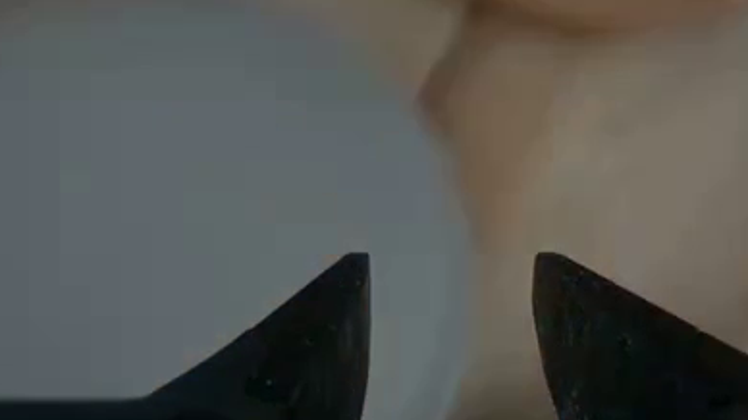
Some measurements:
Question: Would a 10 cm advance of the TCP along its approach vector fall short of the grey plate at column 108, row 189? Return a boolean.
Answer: false

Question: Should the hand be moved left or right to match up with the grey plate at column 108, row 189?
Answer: Left!

